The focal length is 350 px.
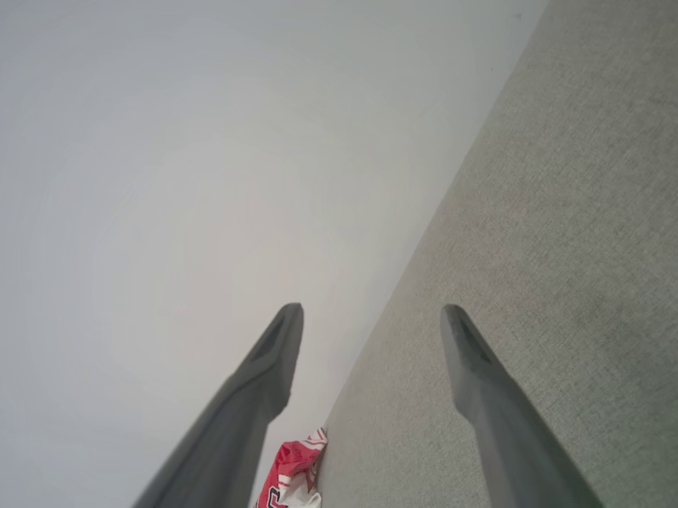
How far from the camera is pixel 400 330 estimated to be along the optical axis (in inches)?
14.50

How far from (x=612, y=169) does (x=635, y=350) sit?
9.1cm

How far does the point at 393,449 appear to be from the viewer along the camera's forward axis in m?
0.297

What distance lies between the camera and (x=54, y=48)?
0.495 meters

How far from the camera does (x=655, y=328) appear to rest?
0.123m

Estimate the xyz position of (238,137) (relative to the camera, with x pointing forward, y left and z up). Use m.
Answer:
(0.550, 0.149, 0.174)

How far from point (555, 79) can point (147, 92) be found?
51.7cm

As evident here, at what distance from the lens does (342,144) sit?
54.5 cm

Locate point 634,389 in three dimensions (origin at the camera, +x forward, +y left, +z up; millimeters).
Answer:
(124, -118, -54)

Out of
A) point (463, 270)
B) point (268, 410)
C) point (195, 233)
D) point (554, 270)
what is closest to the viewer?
point (268, 410)

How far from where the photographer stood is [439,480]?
0.219 m

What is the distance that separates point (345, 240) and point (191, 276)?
303 millimetres

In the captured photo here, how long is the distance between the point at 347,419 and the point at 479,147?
0.373m

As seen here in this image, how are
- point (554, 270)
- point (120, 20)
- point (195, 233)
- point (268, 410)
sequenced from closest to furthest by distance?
point (268, 410) < point (554, 270) < point (120, 20) < point (195, 233)

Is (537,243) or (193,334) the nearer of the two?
(537,243)

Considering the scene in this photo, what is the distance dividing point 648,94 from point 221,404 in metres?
0.222

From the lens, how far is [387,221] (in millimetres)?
606

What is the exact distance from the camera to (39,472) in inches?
32.46

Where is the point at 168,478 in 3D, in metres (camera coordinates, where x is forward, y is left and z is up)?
(0.057, 0.028, -0.037)

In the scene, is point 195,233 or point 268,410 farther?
point 195,233

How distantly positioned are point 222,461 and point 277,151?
53.7 centimetres

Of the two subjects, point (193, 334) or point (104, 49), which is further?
point (193, 334)

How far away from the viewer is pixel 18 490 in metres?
0.826
